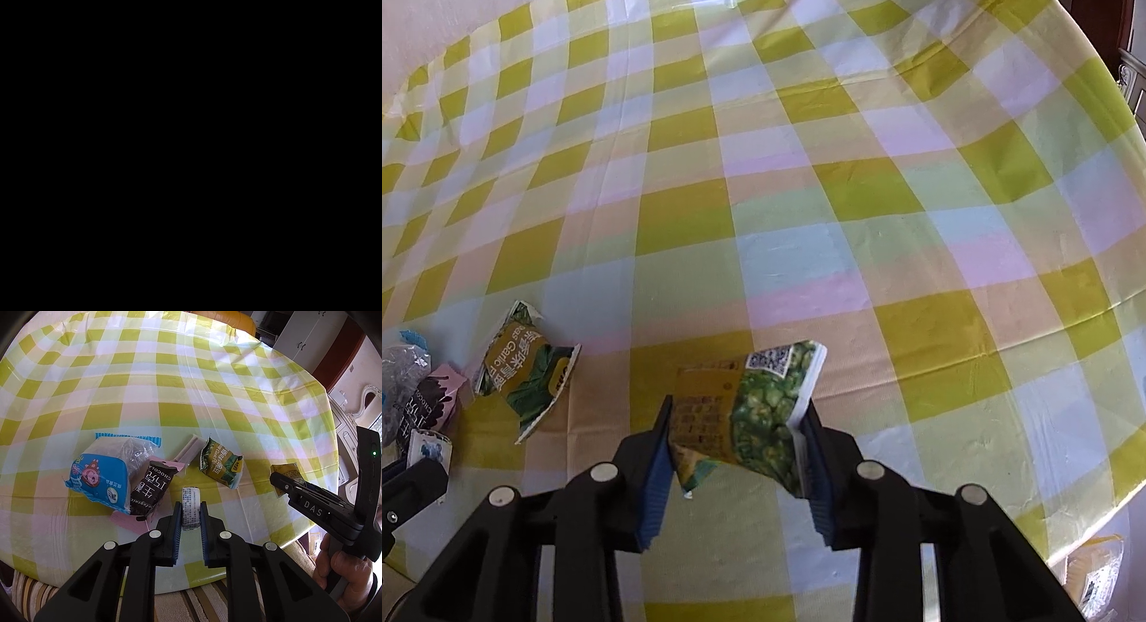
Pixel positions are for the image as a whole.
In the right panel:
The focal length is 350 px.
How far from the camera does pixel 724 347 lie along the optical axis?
15.2 centimetres

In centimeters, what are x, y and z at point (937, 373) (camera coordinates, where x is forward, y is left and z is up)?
(13.8, -7.5, -2.6)

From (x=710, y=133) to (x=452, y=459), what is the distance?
280 millimetres

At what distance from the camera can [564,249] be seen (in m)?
0.192

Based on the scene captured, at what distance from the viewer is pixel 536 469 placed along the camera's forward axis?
0.123 meters

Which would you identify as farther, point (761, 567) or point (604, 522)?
point (761, 567)

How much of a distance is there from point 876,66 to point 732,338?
281 mm

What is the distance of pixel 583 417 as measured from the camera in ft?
0.445

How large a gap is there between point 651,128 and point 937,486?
1.023 ft

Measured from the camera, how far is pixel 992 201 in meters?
0.189

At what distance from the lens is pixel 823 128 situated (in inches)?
9.24

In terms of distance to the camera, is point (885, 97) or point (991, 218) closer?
point (991, 218)

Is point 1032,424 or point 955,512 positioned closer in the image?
point 955,512

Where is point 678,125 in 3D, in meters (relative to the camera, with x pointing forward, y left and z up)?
(0.258, 0.069, 0.152)

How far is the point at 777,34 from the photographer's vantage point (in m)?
0.296

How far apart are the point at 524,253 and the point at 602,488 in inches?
7.69

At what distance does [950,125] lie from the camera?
217 mm
